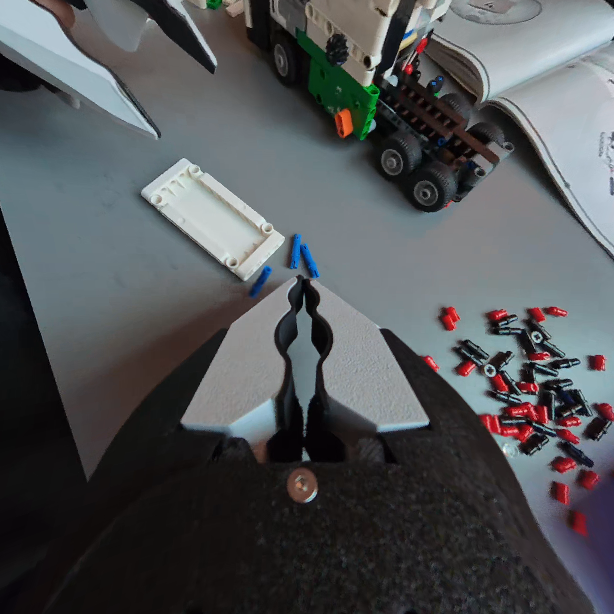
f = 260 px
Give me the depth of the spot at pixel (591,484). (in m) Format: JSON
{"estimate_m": 0.148}
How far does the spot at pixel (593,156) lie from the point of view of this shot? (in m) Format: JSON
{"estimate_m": 0.208}
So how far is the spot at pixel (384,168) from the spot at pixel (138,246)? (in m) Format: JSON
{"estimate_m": 0.176}
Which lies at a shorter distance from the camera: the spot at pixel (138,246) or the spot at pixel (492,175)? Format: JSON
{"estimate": "spot at pixel (138,246)"}
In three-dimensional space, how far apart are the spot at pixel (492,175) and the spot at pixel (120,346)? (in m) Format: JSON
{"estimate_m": 0.290}
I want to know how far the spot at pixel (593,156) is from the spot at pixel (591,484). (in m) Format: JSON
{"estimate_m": 0.241}
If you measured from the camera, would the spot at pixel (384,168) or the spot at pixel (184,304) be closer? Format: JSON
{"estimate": "spot at pixel (184,304)"}
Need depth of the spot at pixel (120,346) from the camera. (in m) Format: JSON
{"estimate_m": 0.147}
